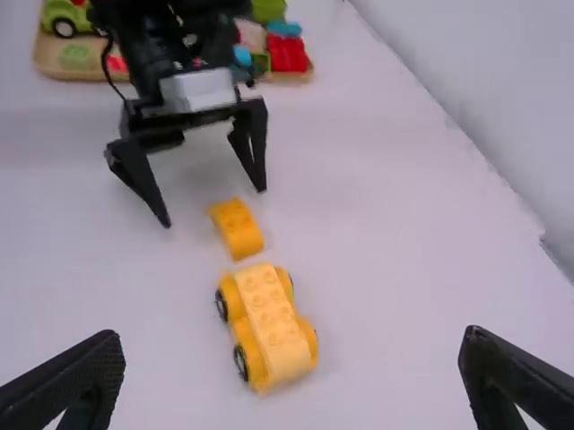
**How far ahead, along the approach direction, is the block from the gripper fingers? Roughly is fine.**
About 0.22 m.

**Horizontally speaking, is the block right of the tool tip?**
No.

